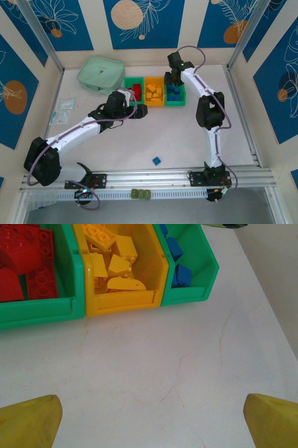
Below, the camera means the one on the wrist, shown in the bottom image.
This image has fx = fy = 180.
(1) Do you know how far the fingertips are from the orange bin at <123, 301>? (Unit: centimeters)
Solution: 18.3 cm
